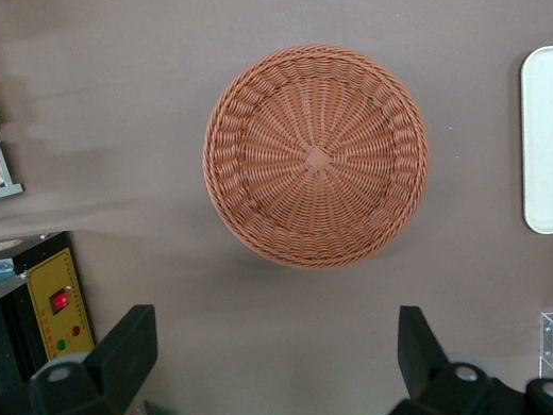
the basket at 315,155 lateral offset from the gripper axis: Right 2 cm.
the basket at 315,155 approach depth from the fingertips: 42 cm.
